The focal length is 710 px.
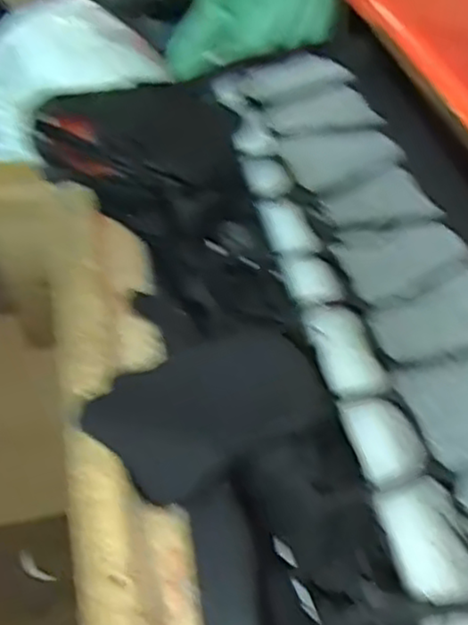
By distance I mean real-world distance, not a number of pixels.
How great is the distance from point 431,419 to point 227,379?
0.174m

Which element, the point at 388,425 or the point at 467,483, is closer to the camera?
the point at 467,483

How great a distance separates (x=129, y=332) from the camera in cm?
67.9

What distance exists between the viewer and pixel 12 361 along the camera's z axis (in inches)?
84.59

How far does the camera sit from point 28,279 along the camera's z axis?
2037 millimetres

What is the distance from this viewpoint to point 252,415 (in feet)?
1.898

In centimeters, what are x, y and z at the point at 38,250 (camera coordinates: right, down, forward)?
(-48.6, -15.3, 194.0)

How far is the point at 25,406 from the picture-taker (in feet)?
7.100

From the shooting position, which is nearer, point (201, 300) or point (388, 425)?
point (388, 425)

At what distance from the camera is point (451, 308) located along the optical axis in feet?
2.124

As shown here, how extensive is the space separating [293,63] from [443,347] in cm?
57.4

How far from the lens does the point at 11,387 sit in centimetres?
216.6

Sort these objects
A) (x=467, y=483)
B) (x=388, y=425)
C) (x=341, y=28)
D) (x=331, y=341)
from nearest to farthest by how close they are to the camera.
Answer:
(x=467, y=483), (x=388, y=425), (x=331, y=341), (x=341, y=28)

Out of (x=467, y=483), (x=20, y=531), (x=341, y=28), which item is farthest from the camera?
(x=20, y=531)

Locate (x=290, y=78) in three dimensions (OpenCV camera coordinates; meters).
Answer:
(0.081, -0.318, 0.999)

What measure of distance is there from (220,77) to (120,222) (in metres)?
0.310

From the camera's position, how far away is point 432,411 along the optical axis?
1.856 ft

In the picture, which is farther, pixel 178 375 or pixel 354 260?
pixel 354 260

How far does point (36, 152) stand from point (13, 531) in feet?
2.951

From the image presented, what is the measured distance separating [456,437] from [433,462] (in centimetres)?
3.1

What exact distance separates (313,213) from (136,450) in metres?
0.337

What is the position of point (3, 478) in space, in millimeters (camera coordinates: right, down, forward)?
(-648, 483, 2152)

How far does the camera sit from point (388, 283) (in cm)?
68.1
